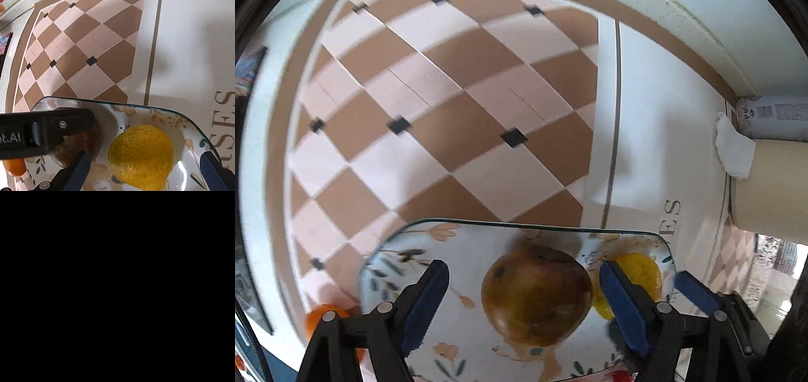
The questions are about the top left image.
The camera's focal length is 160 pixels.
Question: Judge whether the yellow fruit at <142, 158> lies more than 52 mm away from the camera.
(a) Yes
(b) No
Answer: (a) Yes

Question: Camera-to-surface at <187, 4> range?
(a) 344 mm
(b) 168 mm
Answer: (b) 168 mm

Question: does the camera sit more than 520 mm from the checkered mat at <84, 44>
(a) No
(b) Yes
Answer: (a) No

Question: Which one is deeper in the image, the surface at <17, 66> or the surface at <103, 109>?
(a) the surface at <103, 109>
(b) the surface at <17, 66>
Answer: (b) the surface at <17, 66>

